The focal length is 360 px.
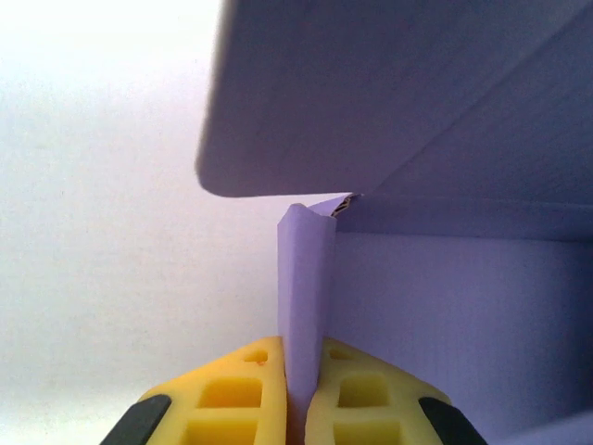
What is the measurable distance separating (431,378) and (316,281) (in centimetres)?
10.2

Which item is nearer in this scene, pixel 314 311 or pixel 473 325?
pixel 314 311

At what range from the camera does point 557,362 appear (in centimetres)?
14.9

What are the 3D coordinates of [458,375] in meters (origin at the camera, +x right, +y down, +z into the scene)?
(0.065, 0.060, 0.142)

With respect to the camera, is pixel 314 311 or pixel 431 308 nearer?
pixel 314 311

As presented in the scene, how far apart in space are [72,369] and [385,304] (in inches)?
4.55

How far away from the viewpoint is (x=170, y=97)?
0.477 feet

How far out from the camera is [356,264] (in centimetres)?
14.1

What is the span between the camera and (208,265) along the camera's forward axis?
137 mm

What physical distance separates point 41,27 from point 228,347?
0.14 m

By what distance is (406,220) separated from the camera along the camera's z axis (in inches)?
5.07

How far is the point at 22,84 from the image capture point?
0.455 ft

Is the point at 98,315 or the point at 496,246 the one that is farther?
the point at 496,246

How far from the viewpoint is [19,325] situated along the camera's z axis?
125 mm

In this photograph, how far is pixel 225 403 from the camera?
7.2 centimetres

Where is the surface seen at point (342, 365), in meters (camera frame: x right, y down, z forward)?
(0.010, 0.030, 0.075)

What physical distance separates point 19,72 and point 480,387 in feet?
0.72
